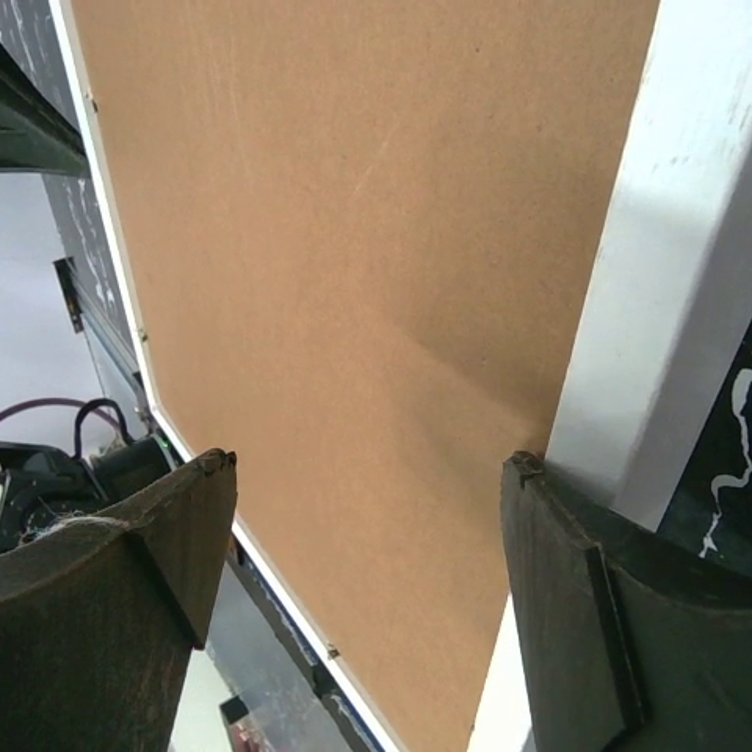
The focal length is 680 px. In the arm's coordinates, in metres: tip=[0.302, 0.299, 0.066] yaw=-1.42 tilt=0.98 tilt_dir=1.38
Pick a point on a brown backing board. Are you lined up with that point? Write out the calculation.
Brown backing board: pixel (362, 148)
Spot straight below the gripper: (488, 406)
Offset right in the image ≈ -0.051 m
Offset up in the image ≈ 0.051 m
Image right, in the arm's axes = (cos(yaw), sin(yaw)) = (cos(-1.42), sin(-1.42)) = (0.150, -0.989)
Image up, in the arm's axes = (-sin(yaw), cos(yaw)) = (0.989, 0.150)
Move = offset right × image right + offset up × image up = -0.051 × (0.150, -0.989) + 0.051 × (0.989, 0.150) = (0.043, 0.058) m
Goal = tip + move = (0.302, 0.299) + (0.043, 0.058) = (0.345, 0.357) m
Distance to move = √(0.043² + 0.058²) = 0.072 m
Lined up (within 0.02 m)? 0.072 ≥ 0.02, so no
